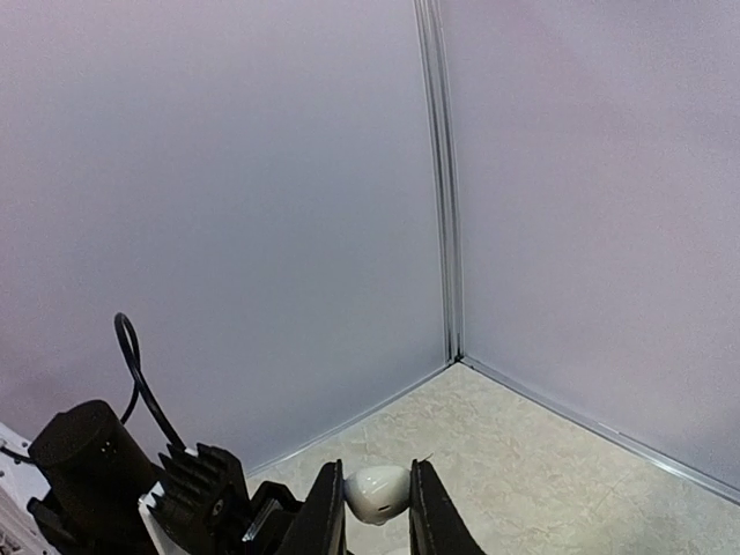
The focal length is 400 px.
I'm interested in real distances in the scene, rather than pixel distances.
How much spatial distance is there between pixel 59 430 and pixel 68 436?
1.6 centimetres

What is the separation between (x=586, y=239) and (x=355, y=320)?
41.4cm

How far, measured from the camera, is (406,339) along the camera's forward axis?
792mm

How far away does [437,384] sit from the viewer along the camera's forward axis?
0.77 m

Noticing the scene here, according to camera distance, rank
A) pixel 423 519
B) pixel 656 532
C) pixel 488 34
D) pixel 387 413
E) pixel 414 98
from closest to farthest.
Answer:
1. pixel 423 519
2. pixel 656 532
3. pixel 488 34
4. pixel 414 98
5. pixel 387 413

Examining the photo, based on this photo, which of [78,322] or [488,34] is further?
[488,34]

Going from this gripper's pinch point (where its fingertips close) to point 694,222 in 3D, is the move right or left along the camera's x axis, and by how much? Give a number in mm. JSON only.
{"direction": "right", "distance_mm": 409}

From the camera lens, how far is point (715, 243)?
36.4 cm

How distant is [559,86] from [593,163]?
0.405 ft

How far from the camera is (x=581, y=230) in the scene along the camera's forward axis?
0.54 meters

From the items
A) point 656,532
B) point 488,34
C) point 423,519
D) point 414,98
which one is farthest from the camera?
point 414,98

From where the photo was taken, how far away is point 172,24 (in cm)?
40.2

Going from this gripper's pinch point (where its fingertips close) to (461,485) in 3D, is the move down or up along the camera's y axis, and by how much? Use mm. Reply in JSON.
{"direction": "down", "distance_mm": 263}

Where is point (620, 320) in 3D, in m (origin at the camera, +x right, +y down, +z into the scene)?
(0.378, 0.068, 0.517)

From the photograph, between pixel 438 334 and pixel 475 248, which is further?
pixel 438 334

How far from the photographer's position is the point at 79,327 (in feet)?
1.41

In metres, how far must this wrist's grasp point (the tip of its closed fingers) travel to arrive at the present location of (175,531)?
0.07

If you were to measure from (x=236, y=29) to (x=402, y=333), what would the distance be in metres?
0.62

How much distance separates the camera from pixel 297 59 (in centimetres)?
51.7

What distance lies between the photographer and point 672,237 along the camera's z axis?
415 millimetres

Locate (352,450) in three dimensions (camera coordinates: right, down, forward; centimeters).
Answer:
(-3.3, 29.8, 62.9)

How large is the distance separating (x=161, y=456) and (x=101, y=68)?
491mm

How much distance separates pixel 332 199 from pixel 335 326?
21.9 centimetres

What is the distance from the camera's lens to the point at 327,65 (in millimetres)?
547

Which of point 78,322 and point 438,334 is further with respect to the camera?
point 438,334

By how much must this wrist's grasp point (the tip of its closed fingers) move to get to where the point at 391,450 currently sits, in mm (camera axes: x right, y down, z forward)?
(32, 240, 526)

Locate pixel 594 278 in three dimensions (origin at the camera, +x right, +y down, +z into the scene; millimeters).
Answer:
(342, 3, 539)
